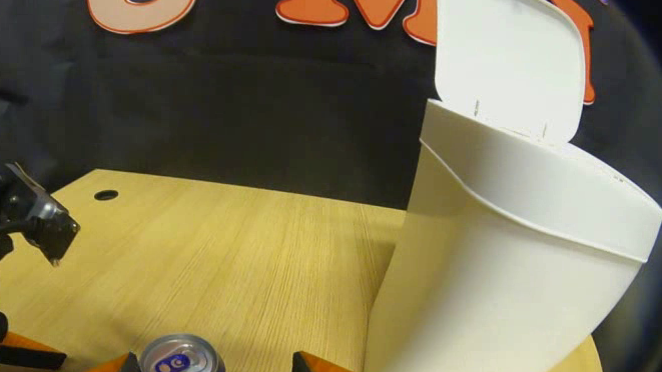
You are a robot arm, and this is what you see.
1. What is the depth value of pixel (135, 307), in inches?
11.9 in
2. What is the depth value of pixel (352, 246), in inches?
20.8 in
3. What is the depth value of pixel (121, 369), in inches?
3.7 in
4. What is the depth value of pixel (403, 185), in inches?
26.6 in
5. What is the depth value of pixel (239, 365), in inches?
10.4 in
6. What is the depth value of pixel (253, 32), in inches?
20.6 in
